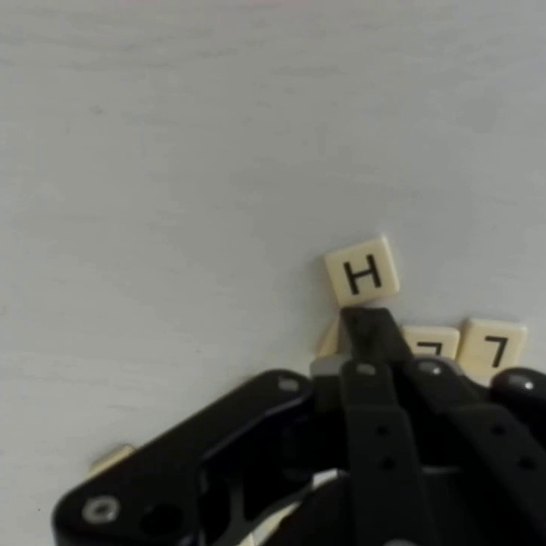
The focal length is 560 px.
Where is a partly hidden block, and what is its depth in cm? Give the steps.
Pixel: (493, 338)
Opposite edges: (460, 347), (519, 356)
Size in pixels = sqrt((519 - 460)**2 + (356 - 347)**2) = 60 px
Real size ~ 2.0 cm
Depth = focal length * real size / size in pixels = 560 * 2.0 / 60 = 18.7 cm
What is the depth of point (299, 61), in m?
0.142
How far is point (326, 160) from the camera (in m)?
0.153
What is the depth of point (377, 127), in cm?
15.0
